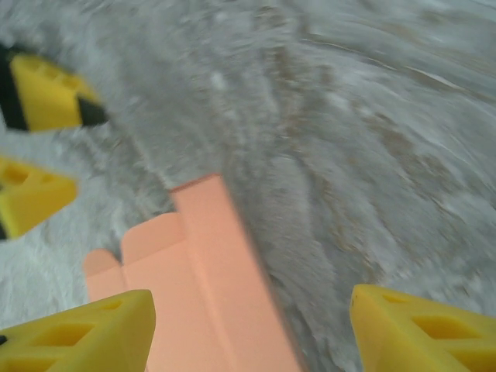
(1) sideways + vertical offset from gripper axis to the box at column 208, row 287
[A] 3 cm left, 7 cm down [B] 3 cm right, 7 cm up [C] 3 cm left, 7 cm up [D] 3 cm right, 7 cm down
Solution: [A] 3 cm left, 7 cm down
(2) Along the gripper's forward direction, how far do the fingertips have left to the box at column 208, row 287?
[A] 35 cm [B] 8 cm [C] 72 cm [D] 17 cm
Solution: [B] 8 cm
